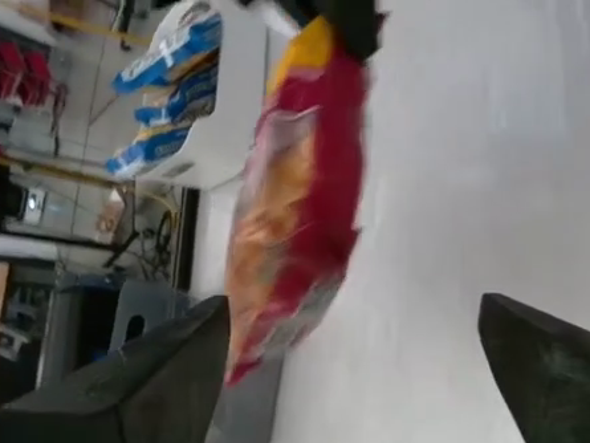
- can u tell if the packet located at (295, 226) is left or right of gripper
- left
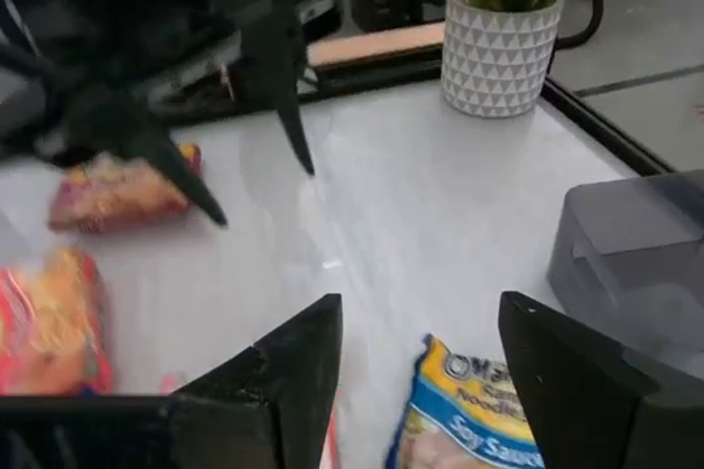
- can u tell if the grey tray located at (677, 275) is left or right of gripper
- right
